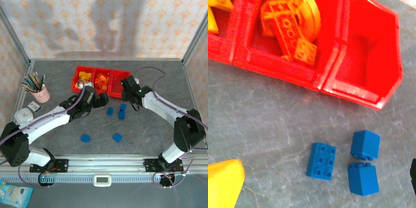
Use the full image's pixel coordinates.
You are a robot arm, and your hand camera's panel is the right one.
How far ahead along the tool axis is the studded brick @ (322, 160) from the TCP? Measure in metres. 0.111 meters.
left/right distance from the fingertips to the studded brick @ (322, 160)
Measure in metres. Left 0.005 meters.
